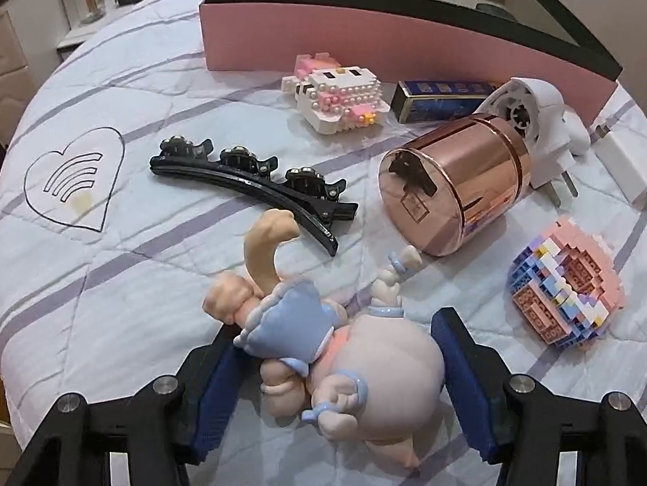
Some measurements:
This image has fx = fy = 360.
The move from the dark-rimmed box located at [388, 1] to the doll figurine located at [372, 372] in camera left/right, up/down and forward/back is 1.8cm to the left, 15.8cm down and 7.7cm back.
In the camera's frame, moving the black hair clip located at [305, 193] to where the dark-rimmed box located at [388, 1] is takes 4.0cm to the right, 10.7cm up and 2.0cm forward.
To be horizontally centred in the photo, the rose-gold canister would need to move left.
